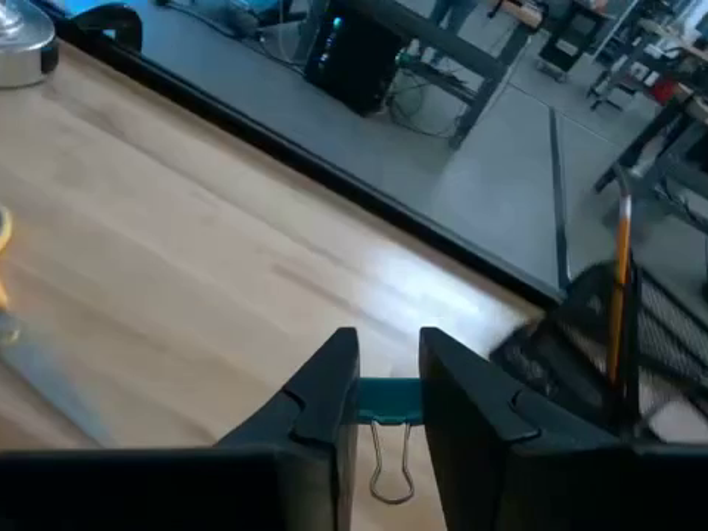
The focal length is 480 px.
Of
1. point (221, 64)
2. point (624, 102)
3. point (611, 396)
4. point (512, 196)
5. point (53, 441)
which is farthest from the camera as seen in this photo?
point (624, 102)

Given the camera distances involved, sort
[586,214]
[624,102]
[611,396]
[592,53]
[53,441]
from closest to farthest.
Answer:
[53,441], [611,396], [586,214], [592,53], [624,102]

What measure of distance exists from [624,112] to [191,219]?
4915 millimetres

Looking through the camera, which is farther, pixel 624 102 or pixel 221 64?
pixel 624 102

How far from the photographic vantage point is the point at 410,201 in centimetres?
244.8

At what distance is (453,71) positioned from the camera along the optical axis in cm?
313.2

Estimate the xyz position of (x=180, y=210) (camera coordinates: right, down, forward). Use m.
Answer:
(-0.135, -0.043, 0.371)

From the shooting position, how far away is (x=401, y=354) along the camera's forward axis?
35.9cm

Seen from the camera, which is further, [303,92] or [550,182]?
[550,182]

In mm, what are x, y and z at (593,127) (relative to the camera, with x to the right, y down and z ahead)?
(2094, -1205, 4220)

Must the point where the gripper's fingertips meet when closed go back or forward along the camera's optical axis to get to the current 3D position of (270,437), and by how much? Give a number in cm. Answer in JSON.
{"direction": "back", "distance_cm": 5.0}

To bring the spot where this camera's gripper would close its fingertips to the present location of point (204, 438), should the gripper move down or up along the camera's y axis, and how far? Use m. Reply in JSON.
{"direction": "down", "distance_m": 0.073}

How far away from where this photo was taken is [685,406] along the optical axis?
457 millimetres

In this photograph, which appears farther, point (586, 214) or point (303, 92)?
point (586, 214)

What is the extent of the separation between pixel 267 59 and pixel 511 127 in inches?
79.80

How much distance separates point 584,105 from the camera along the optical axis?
422.6 centimetres

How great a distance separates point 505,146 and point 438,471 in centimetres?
381.5

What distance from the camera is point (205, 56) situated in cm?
267.1

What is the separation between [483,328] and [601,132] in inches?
175.99

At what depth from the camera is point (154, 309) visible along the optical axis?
297mm

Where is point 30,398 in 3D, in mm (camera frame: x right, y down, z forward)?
(-159, 66, 231)

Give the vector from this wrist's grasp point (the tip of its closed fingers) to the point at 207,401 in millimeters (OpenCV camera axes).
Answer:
(-91, 58, 159)

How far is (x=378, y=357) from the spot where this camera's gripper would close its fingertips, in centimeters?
24.2

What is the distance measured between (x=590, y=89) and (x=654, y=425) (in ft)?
14.78

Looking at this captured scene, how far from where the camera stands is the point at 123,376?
0.848 feet

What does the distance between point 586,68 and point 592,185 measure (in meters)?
1.11

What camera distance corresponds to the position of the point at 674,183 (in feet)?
11.23
